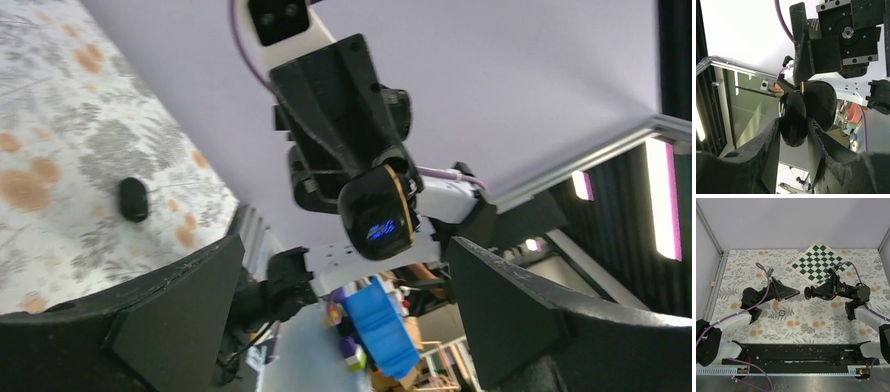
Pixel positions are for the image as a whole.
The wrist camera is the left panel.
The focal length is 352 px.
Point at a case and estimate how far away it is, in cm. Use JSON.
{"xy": [377, 217], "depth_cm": 16.8}
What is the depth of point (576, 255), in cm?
415.6
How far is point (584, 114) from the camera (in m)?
0.793
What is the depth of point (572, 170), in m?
0.843
